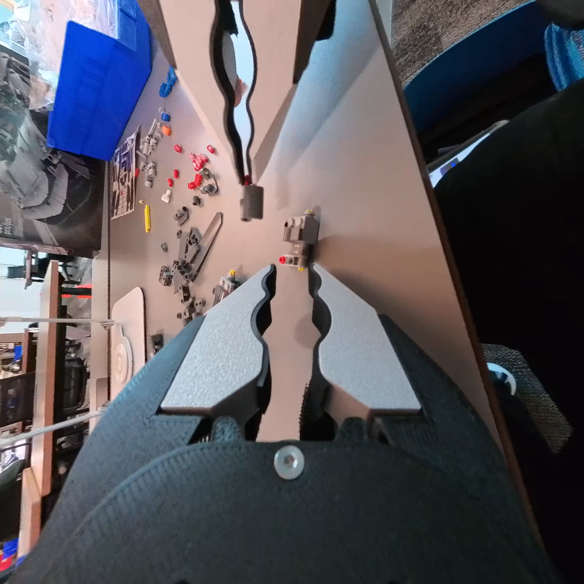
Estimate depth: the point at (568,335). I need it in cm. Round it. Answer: 21
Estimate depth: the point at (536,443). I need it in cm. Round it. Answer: 34
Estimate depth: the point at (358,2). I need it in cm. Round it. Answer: 15
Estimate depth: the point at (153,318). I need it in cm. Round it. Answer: 34
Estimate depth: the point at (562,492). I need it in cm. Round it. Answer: 24
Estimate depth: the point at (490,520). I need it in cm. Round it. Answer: 4
